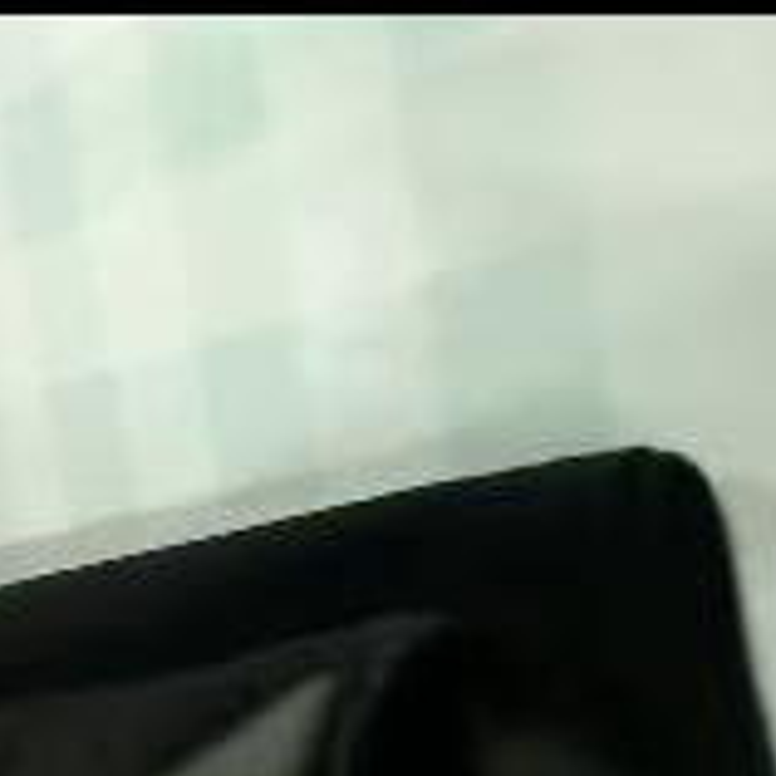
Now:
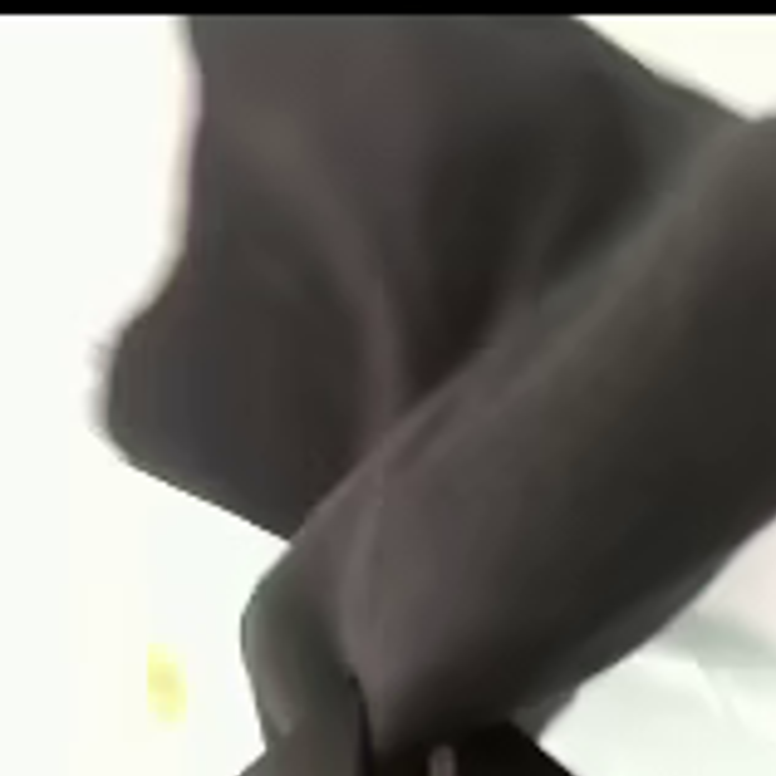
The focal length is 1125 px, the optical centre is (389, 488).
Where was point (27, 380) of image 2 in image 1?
out of view
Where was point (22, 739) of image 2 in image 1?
out of view
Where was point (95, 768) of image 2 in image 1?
out of view
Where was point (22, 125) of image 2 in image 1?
out of view
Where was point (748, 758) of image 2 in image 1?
out of view
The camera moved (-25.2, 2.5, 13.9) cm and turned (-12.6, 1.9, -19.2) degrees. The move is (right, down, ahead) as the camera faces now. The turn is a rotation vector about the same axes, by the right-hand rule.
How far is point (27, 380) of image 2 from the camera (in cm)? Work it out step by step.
Same point in image 1: out of view, so can't triangulate
Depth by eye ≈ 56.1 cm
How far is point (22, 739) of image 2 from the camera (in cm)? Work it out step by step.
Same point in image 1: out of view, so can't triangulate
Depth by eye ≈ 61.3 cm
